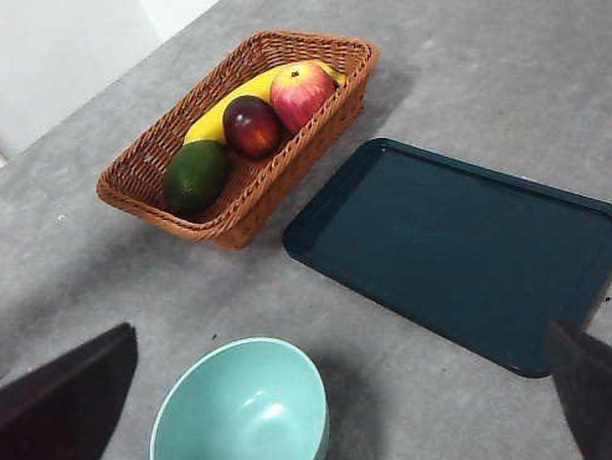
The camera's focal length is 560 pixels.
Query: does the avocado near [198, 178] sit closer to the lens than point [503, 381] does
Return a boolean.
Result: False
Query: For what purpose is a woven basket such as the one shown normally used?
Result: Holding or carrying items.
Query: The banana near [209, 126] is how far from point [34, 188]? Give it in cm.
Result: 27.0 cm.
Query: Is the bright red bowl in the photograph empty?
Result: The bowl is pale turquoise, not red; it appears empty.
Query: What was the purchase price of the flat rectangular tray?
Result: The purchase price of the tray cannot be determined from the photograph.
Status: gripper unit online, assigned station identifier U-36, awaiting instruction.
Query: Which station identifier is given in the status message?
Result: The station identifier given in the status message is U-36.
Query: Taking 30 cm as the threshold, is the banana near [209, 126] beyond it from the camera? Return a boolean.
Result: True
